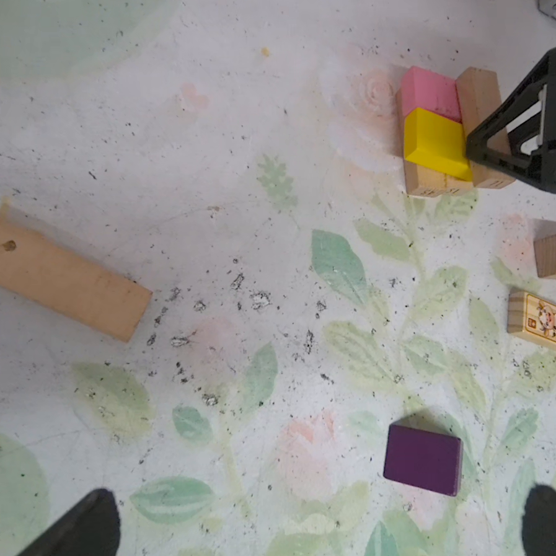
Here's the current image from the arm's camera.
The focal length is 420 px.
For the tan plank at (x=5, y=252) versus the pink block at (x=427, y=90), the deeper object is the pink block.
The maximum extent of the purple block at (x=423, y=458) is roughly 4.2 cm.
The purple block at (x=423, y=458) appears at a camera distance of 24.3 cm.
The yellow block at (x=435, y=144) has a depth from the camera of 27.6 cm.
